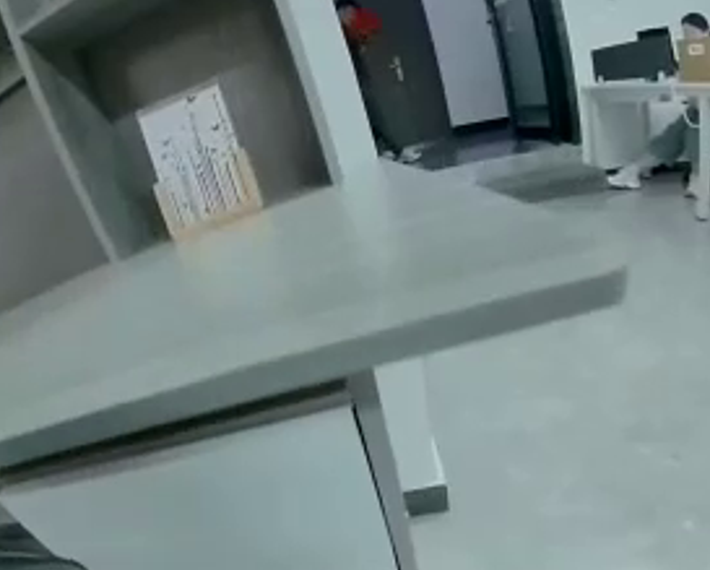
### Work out whether point 261,498 or point 578,131 is the more distant one.
Point 578,131 is farther.

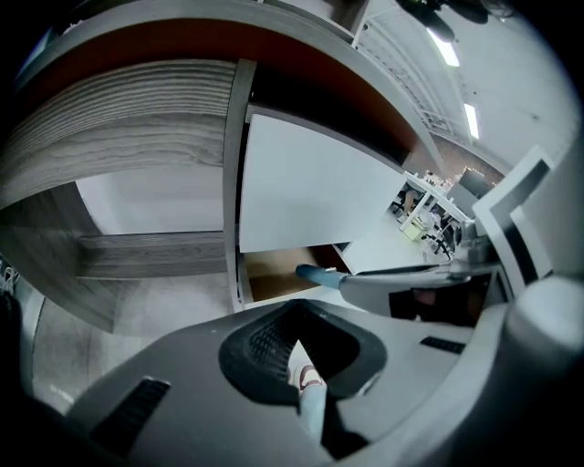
### Work out whether point 295,224 or point 267,271 is the more distant one.
Point 267,271 is farther.

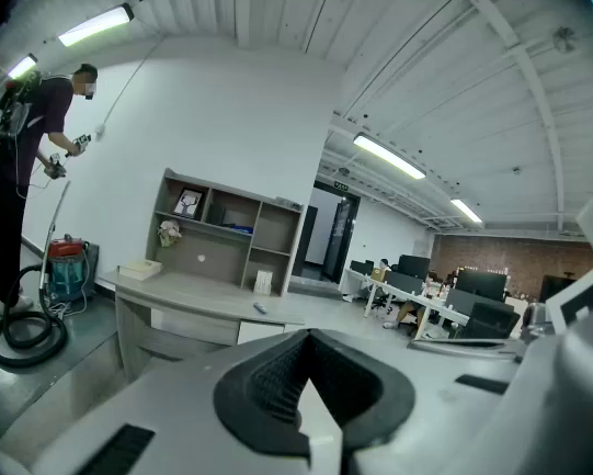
### Work out whether point 378,129 or point 329,399 is the more distant one.
Point 378,129 is farther.

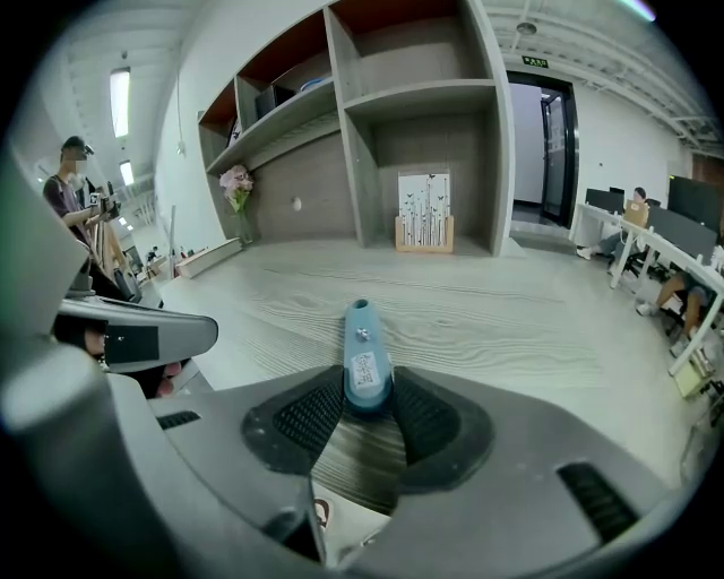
### Work out whether point 258,286 or point 336,214 is the more distant one.
Point 336,214 is farther.

